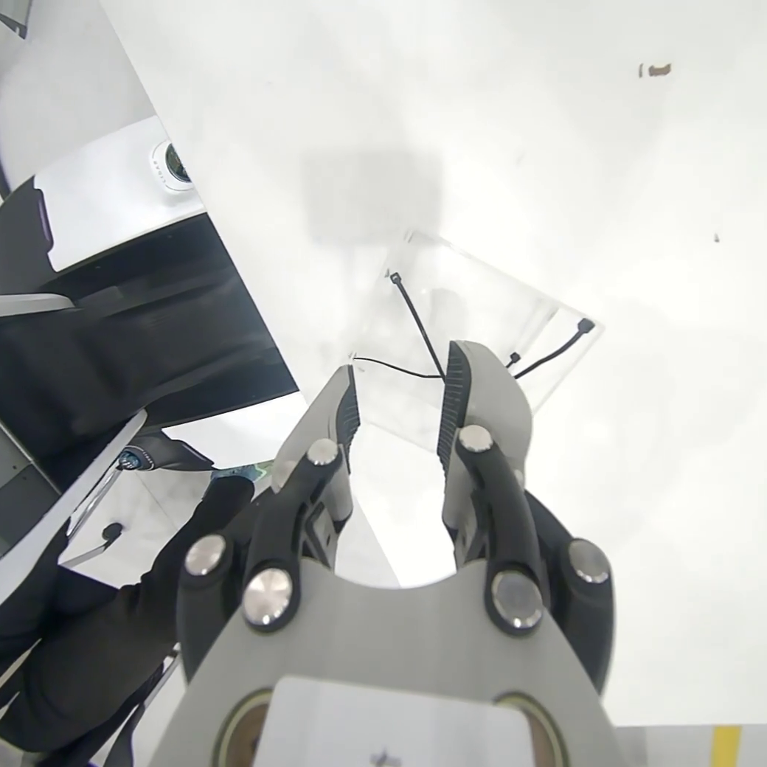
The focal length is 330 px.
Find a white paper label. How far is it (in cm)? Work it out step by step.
Position in the image: (321, 729)
Endpoints: (264, 727), (528, 727)
Size in pixels = 528 - 264 = 264 px
Actual size: about 3.5 cm
Depth = focal length * actual size / size in pixels = 330 * 3.5 / 264 = 4.4 cm
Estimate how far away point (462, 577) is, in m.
0.061
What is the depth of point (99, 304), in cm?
49.0
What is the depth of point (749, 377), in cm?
17.7
